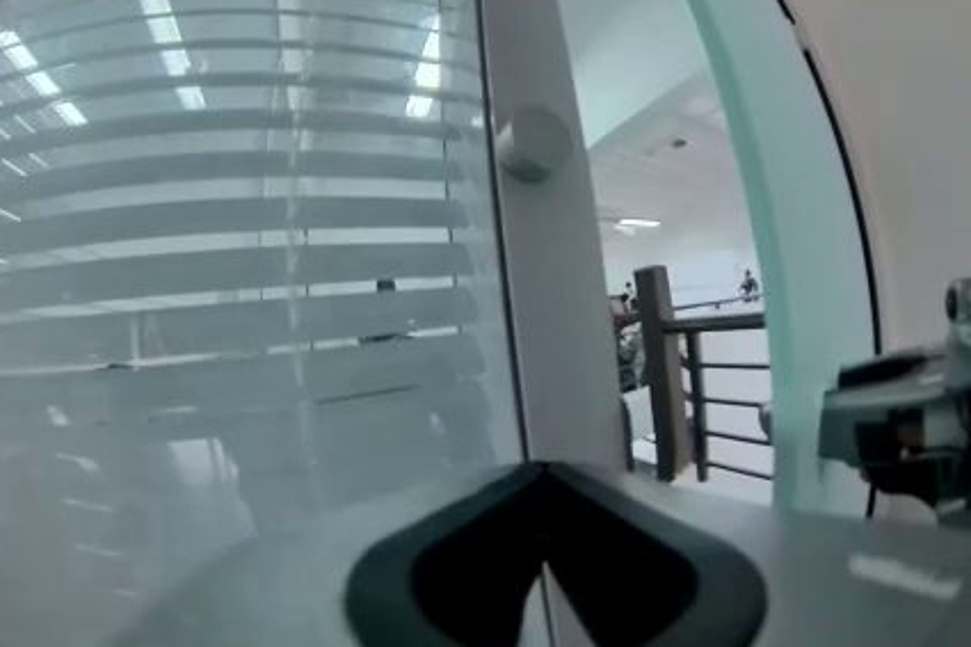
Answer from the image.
distance from the small round knob near (531, 142) to the railing near (661, 378): 172.5 cm
the small round knob near (531, 142) real width: 2.7 cm
the railing near (661, 378) range from camera: 163.7 cm
